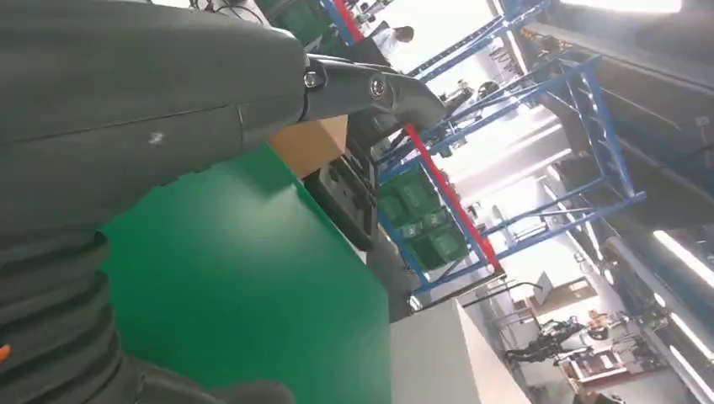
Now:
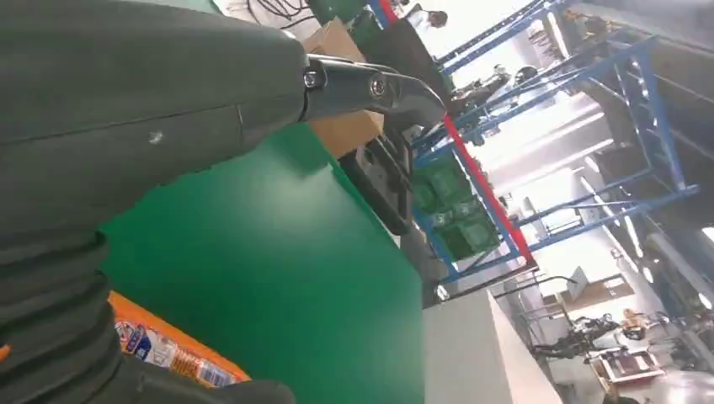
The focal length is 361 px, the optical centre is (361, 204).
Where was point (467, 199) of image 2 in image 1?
[436, 210]
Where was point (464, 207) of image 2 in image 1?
[433, 218]
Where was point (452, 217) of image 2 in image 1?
[422, 228]
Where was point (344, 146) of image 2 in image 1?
[308, 165]
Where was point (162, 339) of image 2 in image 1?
hidden
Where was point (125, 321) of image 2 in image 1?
hidden
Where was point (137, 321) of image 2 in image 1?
hidden
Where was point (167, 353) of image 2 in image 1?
hidden
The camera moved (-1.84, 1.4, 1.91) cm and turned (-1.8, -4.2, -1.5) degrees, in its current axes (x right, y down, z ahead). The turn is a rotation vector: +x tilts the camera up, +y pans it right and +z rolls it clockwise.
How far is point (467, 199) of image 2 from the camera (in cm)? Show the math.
In image 1: (436, 210)
Lens distortion: small
Corrected for the turn = (436, 210) rotated by (1.8, 4.2, 1.5) degrees = (464, 201)
Parallax in x = 464 - 467 = -3 px, too small to triangulate
Depth ≈ 257.8 cm
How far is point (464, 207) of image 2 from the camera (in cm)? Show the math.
In image 1: (433, 218)
Lens distortion: small
Corrected for the turn = (433, 218) rotated by (1.8, 4.2, 1.5) degrees = (461, 209)
Parallax in x = 461 - 464 = -3 px, too small to triangulate
Depth ≈ 258.3 cm
